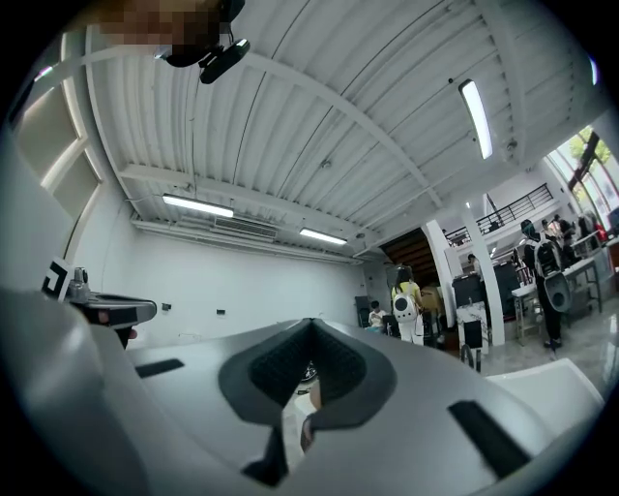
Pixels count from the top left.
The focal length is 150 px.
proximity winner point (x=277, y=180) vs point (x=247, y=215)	point (x=277, y=180)
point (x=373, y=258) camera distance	4.79 m
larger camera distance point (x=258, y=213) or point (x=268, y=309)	point (x=268, y=309)
